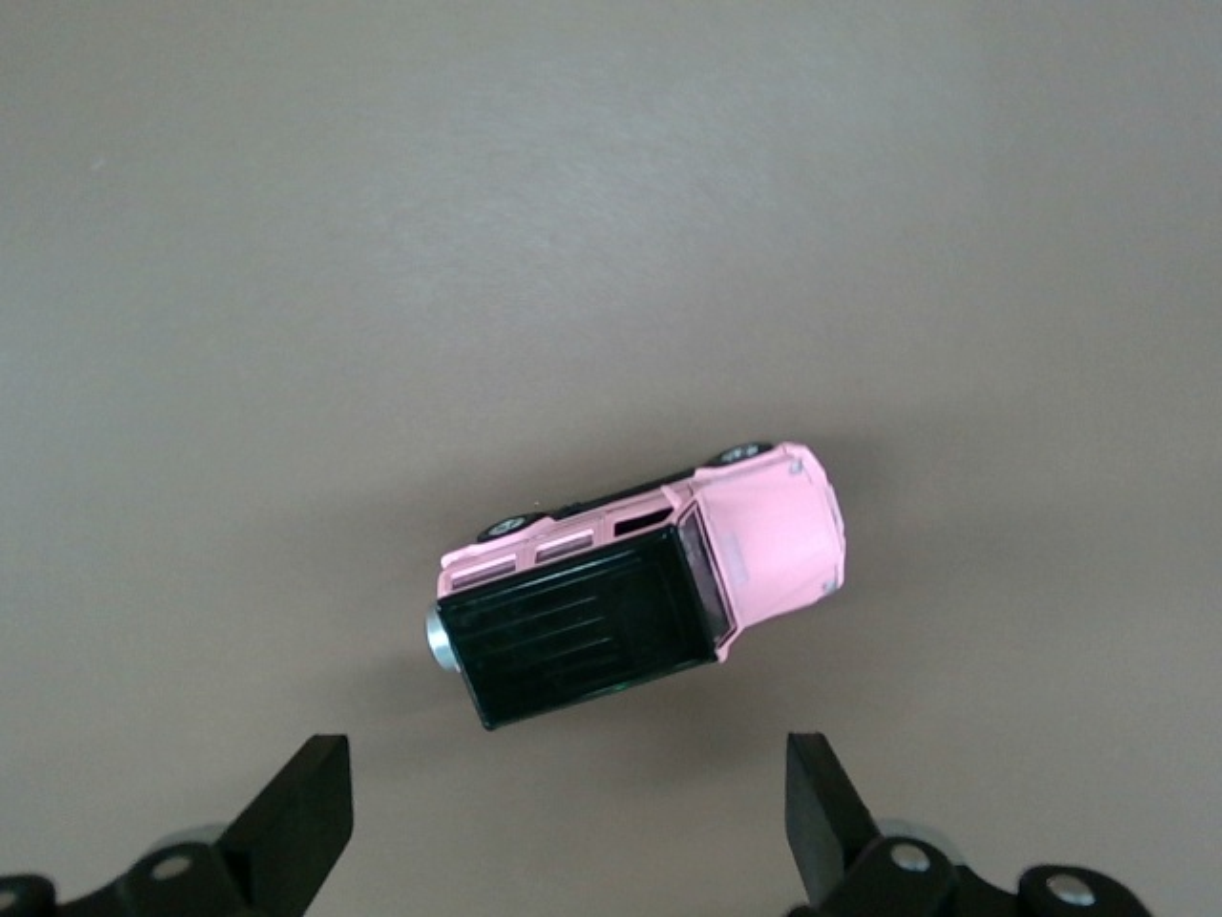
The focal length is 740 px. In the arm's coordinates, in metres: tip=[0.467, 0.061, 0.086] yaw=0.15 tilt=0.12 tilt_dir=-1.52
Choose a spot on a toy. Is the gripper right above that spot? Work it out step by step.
Toy: at (575, 602)
Spot straight below the gripper: (582, 650)
Error right in the picture ≈ -0.002 m
Error up in the picture ≈ 0.014 m
Picture right, in the arm's axes = (cos(yaw), sin(yaw)) = (cos(0.15), sin(0.15)) = (0.989, 0.149)
Picture up, in the arm's axes = (-sin(yaw), cos(yaw)) = (-0.149, 0.989)
Move = error right × picture right + error up × picture up = -0.002 × (0.989, 0.149) + 0.014 × (-0.149, 0.989) = (-0.004, 0.014) m
New position = tip + move = (0.467, 0.061) + (-0.004, 0.014) = (0.463, 0.075) m
Length of the move = √((-0.004)² + 0.014²) = 0.015 m
Lined up (within 0.02 m)? 0.015 < 0.02, so yes
